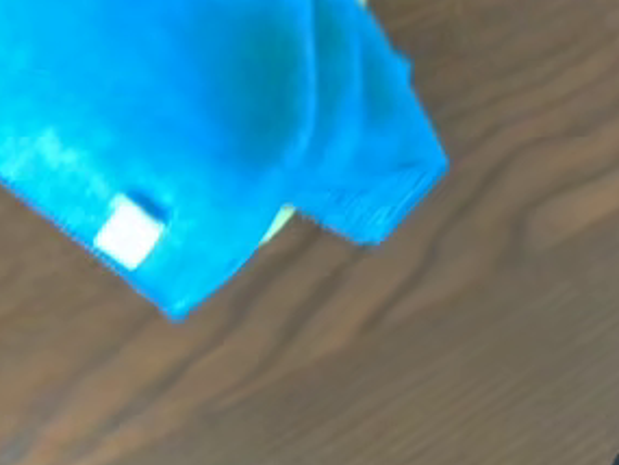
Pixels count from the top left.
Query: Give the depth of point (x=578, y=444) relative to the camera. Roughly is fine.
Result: ~11 inches.
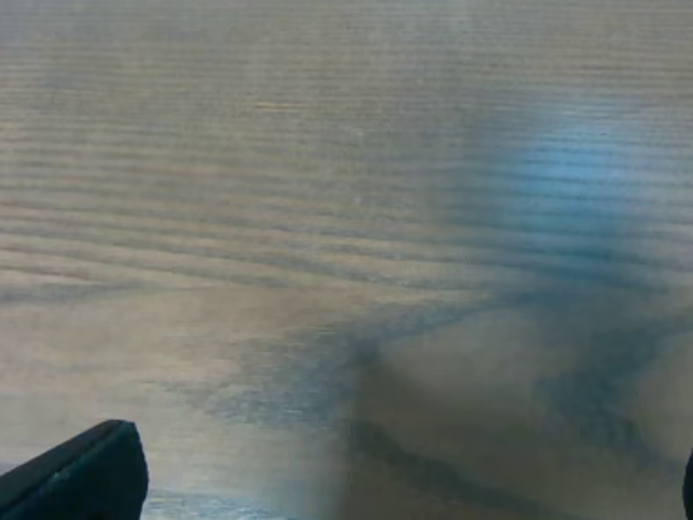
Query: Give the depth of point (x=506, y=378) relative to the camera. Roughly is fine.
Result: ~7 inches.
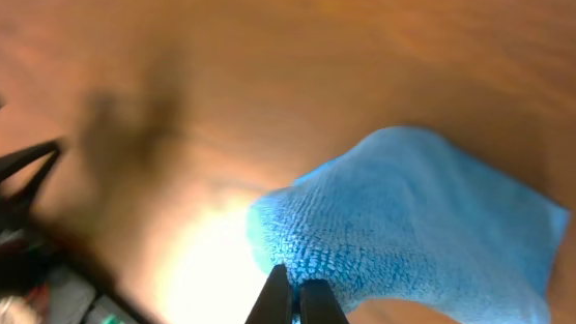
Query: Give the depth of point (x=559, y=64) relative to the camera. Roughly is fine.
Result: ~12 inches.
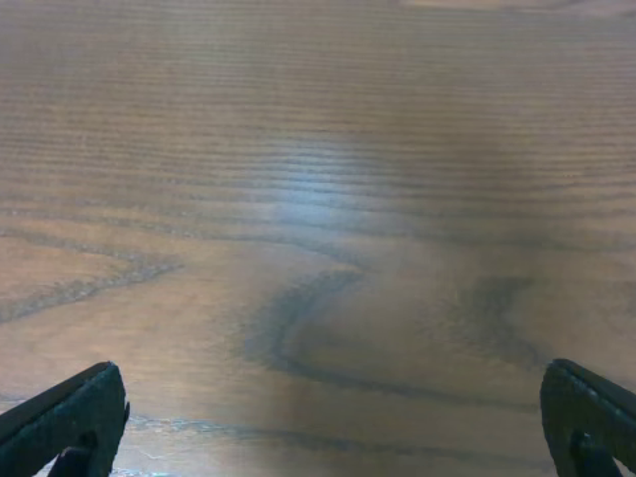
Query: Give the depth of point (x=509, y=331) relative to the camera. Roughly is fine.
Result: ~7 inches.
